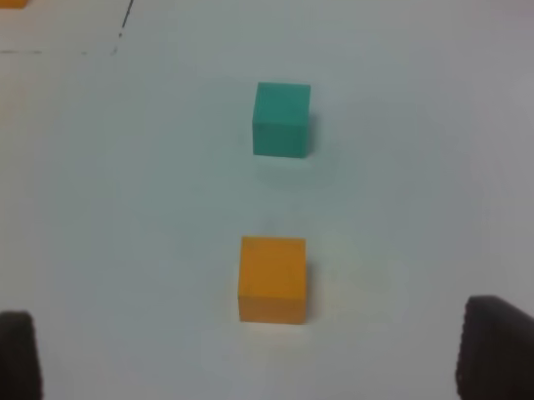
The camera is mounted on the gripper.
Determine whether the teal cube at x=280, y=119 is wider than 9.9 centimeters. no
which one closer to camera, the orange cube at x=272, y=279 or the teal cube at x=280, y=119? the orange cube
